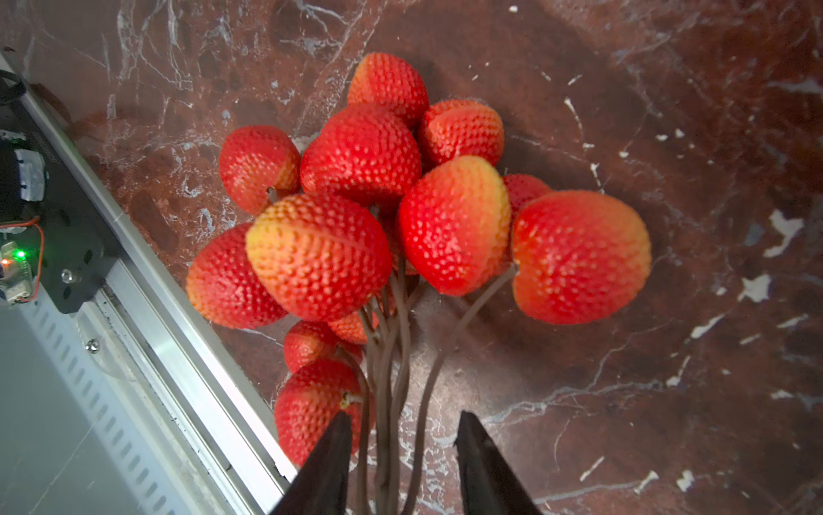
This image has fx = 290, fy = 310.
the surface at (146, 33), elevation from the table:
0.0 centimetres.
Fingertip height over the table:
6.0 centimetres.
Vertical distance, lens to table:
14.9 centimetres.
